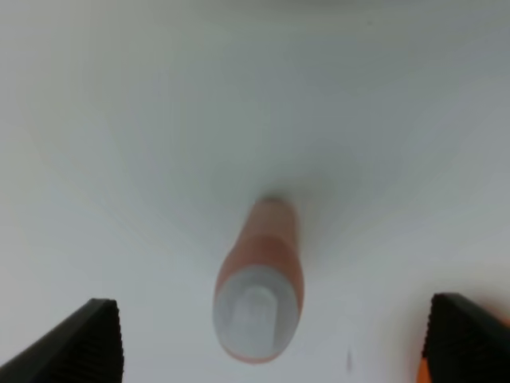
<question>Hey, is the pink bottle at (259,288) within 2.7 centimeters of your fingertips right now?</question>
<answer>no</answer>
